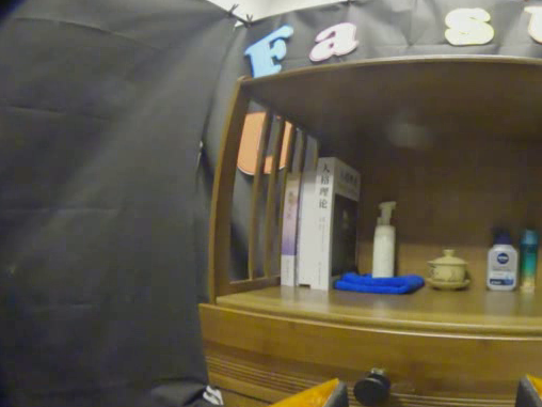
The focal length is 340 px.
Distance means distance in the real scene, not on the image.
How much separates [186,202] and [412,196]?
3.292 ft

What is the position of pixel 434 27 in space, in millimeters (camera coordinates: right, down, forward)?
(511, -802, 1053)

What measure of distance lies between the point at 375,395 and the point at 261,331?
0.185 metres

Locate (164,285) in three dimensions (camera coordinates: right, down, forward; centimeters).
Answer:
(-47.1, 34.6, 134.5)

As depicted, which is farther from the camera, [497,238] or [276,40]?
[276,40]

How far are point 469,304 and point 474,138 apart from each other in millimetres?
422

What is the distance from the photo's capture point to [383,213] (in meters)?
0.698

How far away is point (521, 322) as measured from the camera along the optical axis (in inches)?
11.72

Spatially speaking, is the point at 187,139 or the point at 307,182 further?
the point at 187,139

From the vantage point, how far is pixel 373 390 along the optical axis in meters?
0.306

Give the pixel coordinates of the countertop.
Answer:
[414, 306]

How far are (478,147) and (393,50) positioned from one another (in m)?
0.718

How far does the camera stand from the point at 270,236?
658mm

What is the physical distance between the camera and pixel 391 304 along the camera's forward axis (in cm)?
46.2

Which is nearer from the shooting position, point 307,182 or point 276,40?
point 307,182

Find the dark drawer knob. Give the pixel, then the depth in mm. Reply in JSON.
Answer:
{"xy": [372, 388], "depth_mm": 307}

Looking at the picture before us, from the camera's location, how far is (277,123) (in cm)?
68.2

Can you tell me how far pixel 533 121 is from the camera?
0.470m

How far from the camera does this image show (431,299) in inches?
19.01
